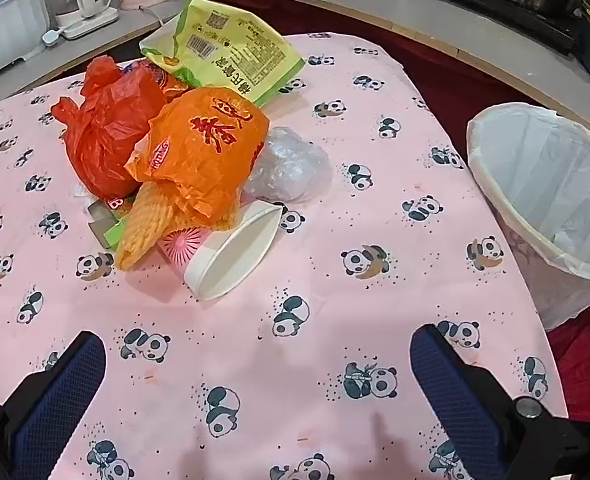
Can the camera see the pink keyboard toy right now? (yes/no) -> No.
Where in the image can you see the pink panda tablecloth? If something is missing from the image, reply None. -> (230, 374)
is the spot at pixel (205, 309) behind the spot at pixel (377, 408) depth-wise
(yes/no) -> Yes.
